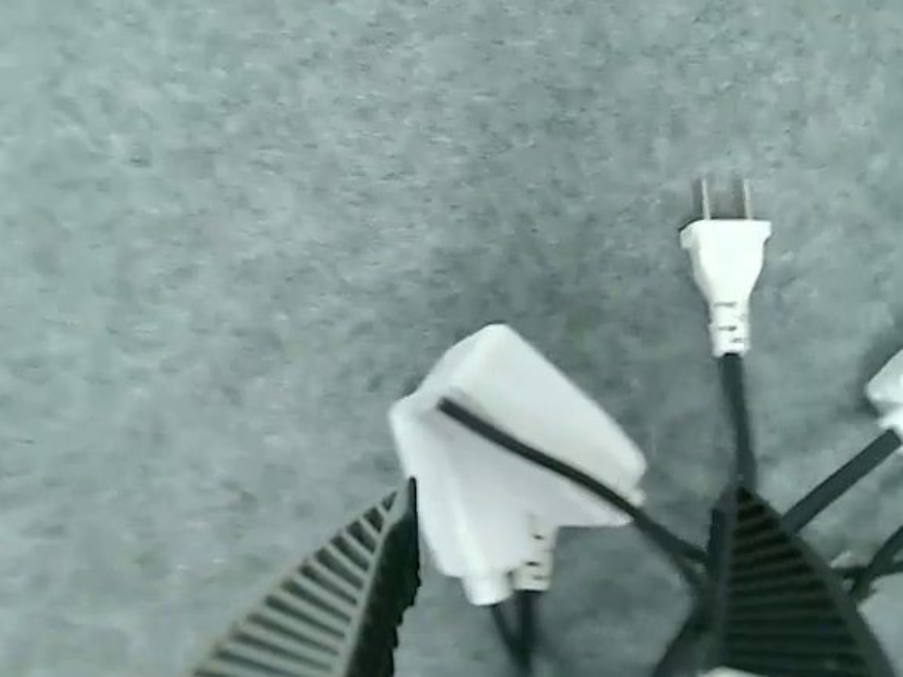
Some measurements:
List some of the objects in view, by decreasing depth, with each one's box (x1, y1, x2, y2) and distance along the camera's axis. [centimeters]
black cable: [717, 354, 758, 491]; 21.0 cm
white power plug: [680, 179, 772, 357]; 21.0 cm
black cable: [783, 431, 901, 532]; 19.9 cm
white power adapter: [390, 324, 646, 605]; 17.3 cm

